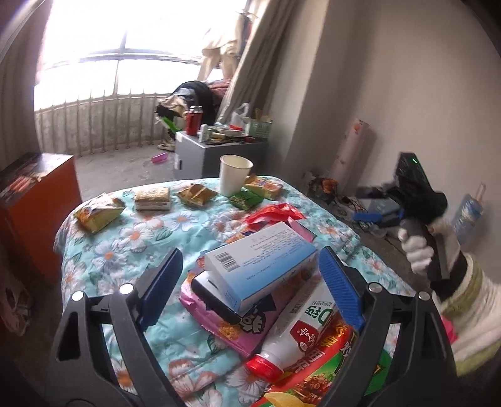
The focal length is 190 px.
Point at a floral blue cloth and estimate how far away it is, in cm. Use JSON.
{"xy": [131, 238], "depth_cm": 26.0}
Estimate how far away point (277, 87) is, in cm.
130.5
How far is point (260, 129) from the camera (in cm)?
130.4
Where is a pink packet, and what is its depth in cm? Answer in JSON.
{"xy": [238, 329], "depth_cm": 17.4}
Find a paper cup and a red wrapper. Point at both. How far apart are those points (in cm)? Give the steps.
Paper cup: pixel (234, 174), depth ≈ 40.6 cm
Red wrapper: pixel (276, 214), depth ≈ 33.0 cm
Difference in the image plane ≈ 11.2 cm
Depth difference = 40.6 - 33.0 = 7.6 cm
Straight-line distance = √(difference in the image plane² + depth difference²) = √(11.2² + 7.6²) = 13.5 cm
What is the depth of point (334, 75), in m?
1.288
